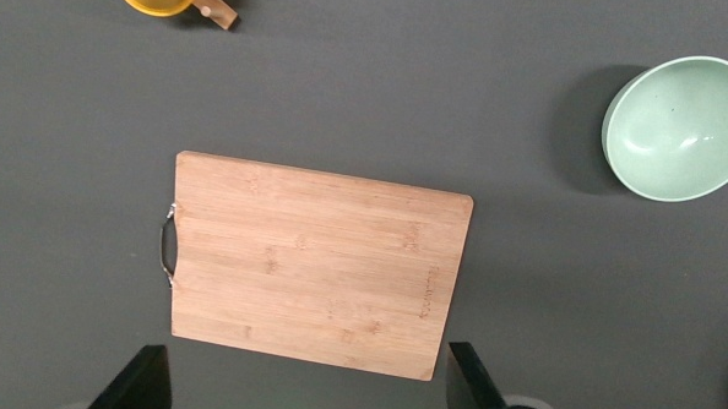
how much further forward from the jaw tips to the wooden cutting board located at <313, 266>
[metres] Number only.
0.384

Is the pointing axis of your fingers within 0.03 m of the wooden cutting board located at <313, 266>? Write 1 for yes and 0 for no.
0

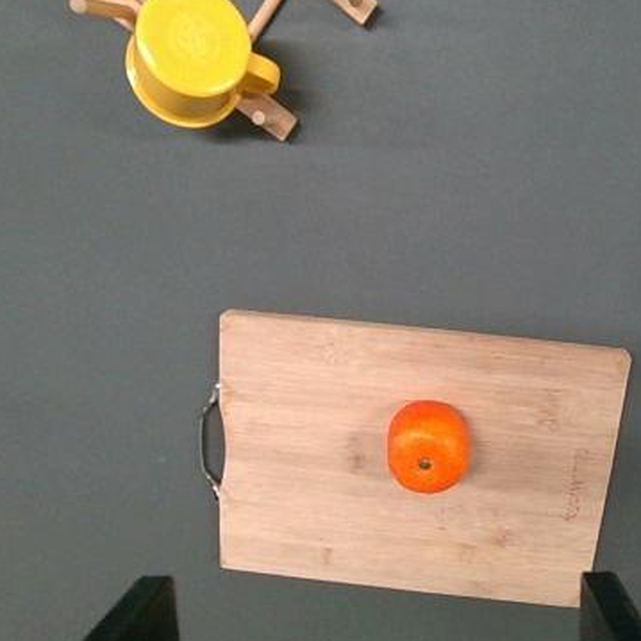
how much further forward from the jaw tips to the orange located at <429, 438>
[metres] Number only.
0.354

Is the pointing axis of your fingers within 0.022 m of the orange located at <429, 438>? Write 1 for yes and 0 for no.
0

